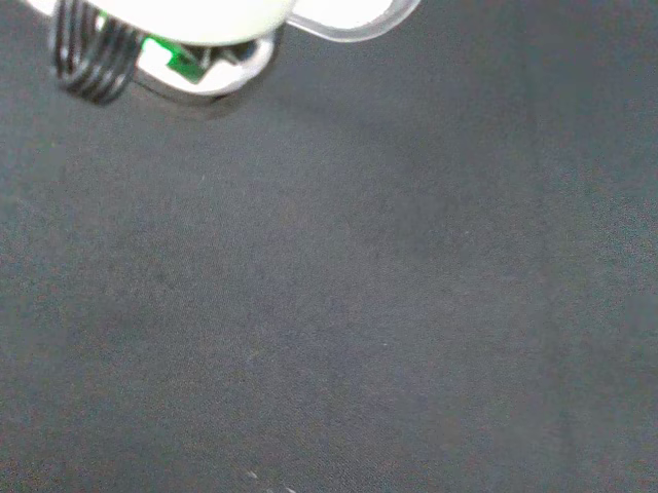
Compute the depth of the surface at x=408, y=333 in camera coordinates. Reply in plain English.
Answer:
I'd say 25 centimeters.
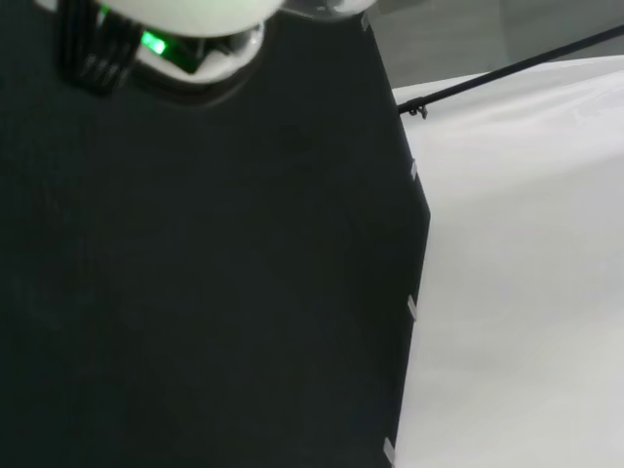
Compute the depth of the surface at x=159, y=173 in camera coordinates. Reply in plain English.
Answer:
I'd say 44 centimeters.
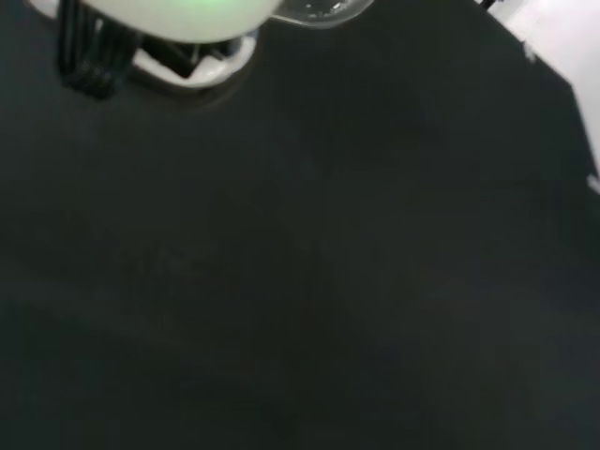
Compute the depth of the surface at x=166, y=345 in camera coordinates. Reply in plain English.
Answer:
I'd say 33 centimeters.
